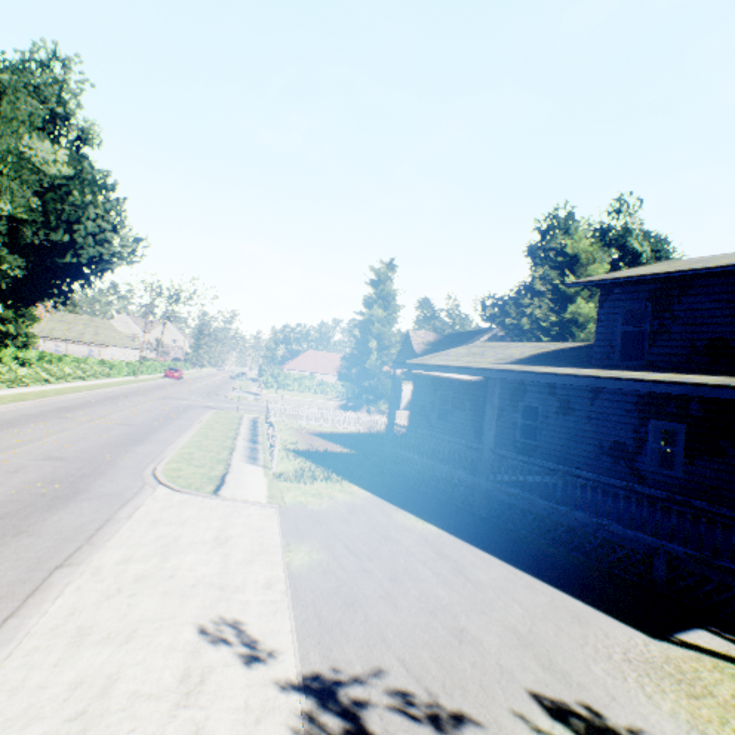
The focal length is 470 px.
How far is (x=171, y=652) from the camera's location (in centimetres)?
567

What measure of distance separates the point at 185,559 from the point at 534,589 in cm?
659

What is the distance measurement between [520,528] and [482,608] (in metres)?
5.69

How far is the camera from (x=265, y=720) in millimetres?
4967

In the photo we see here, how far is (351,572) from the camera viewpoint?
9027mm

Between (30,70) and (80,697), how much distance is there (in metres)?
38.6

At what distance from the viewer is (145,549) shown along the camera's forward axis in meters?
8.38

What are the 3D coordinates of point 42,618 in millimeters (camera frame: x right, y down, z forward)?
(-4149, 3183, 5899)

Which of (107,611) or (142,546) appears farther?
(142,546)

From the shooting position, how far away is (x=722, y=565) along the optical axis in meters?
9.74

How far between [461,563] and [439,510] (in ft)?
13.6

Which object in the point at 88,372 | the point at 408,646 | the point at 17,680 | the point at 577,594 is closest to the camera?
the point at 17,680

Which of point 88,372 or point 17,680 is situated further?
point 88,372

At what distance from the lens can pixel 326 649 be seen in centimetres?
644

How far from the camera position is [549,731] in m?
5.67

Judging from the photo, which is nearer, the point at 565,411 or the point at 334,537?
the point at 334,537

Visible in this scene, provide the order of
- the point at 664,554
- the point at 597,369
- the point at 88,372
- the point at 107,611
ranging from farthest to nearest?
the point at 88,372, the point at 597,369, the point at 664,554, the point at 107,611

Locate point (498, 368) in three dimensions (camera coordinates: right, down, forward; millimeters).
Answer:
(3925, -16, 14839)

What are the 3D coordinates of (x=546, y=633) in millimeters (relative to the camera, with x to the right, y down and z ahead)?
(2763, 4158, 7972)

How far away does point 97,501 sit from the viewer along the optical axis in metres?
10.5

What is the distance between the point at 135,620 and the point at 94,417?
749 inches

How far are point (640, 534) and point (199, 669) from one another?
9667mm

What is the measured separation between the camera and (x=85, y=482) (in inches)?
463
